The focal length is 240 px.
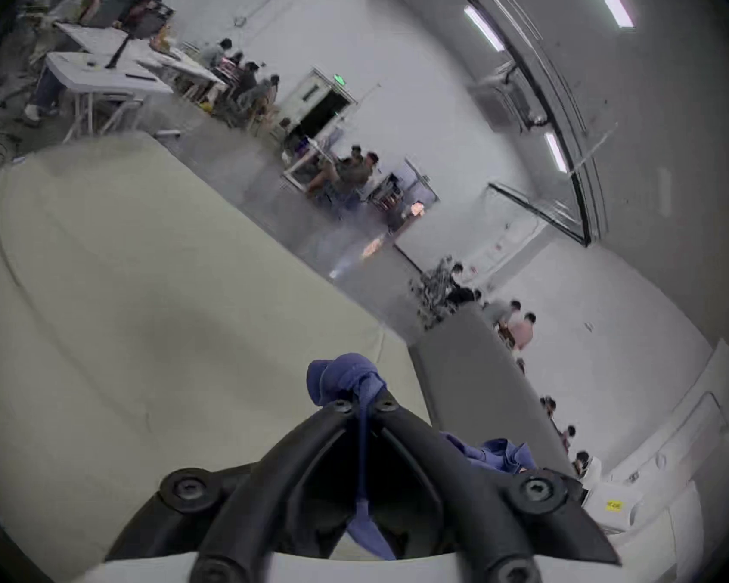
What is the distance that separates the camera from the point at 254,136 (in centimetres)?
401.3

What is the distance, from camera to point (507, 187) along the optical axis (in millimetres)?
6649

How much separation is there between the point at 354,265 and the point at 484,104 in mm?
3462

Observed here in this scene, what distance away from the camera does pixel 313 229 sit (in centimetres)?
325.6

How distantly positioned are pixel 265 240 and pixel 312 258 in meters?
1.61

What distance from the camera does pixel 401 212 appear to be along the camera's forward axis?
7.29m

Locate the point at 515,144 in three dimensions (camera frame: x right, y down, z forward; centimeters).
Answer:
(479.5, -459.6, 586.5)

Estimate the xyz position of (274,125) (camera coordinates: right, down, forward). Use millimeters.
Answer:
(-2355, -4301, 5152)

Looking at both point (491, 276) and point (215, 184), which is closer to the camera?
point (215, 184)

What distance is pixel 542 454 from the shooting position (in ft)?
2.15

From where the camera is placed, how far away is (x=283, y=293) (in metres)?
0.93

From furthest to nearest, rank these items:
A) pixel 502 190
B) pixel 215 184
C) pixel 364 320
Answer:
1. pixel 502 190
2. pixel 215 184
3. pixel 364 320

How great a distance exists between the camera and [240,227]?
968 millimetres

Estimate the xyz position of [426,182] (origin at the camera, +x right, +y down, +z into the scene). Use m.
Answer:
(1.841, -3.205, 6.621)

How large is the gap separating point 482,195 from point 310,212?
19.455 feet

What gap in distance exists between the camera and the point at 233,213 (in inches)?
38.58

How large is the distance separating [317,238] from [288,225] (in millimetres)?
531

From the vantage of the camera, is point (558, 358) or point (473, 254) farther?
point (473, 254)

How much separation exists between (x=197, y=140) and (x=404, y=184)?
5853 millimetres

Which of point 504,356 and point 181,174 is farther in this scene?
point 504,356

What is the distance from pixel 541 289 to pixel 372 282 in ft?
19.61

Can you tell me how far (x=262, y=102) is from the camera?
3414 millimetres

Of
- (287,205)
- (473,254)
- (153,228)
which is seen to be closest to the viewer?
(153,228)
